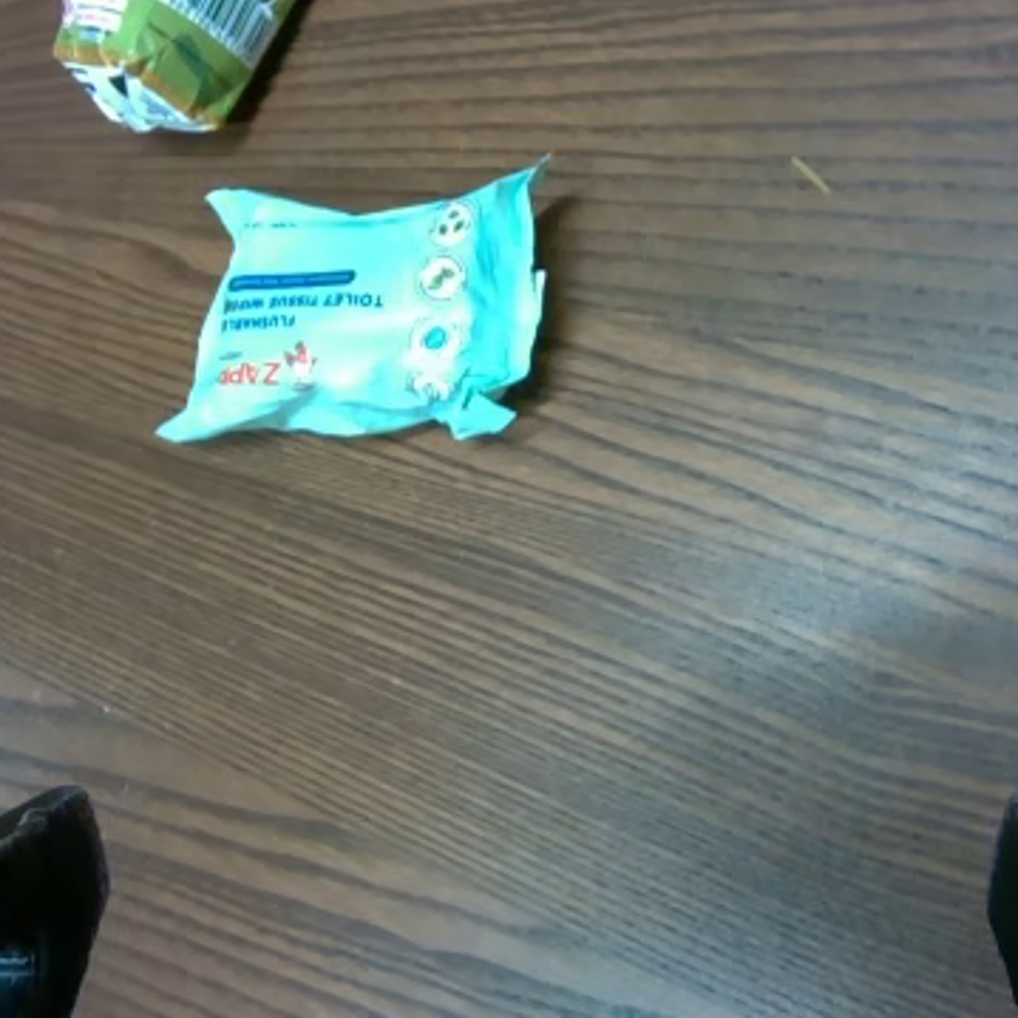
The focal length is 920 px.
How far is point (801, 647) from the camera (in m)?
0.23
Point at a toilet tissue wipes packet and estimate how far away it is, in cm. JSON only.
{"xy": [375, 310], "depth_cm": 25.2}
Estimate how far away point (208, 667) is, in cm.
29.4
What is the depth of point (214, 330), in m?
0.27
